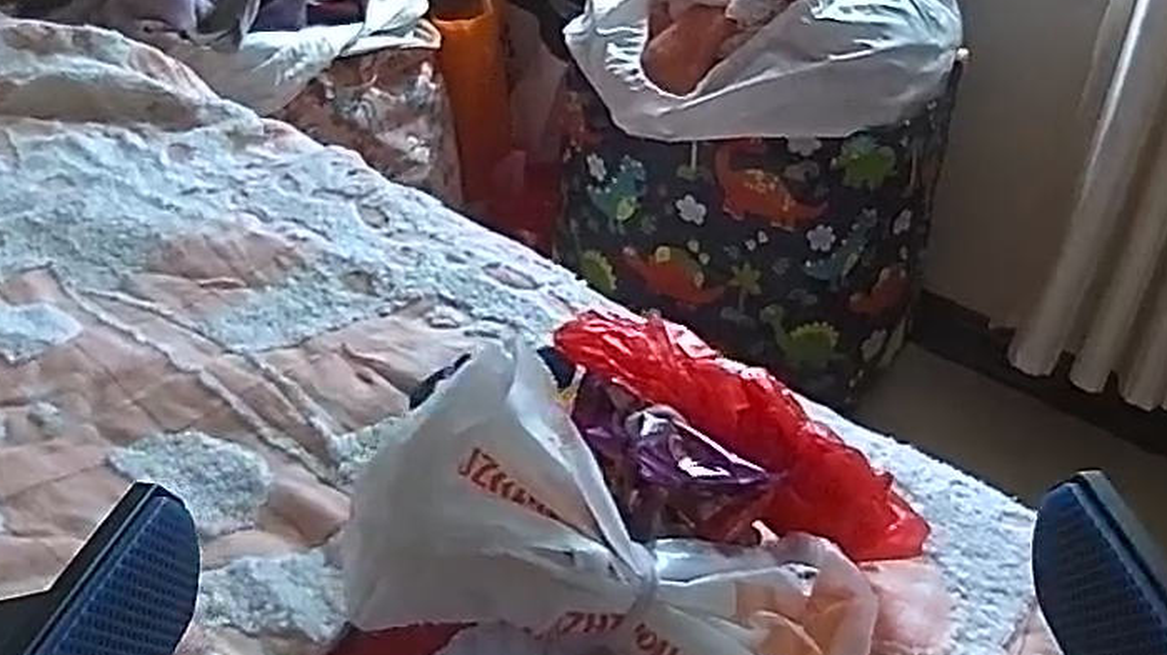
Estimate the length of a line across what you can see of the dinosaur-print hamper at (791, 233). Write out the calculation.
Physical size ≈ 50.7 cm
Opposite edges: (557, 221), (926, 241)
Size in pixels = sqrt((926 - 557)^2 + (241 - 221)^2) = 370 px
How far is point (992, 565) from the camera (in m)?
0.389
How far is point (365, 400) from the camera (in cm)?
39.3
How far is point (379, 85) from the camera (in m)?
1.424
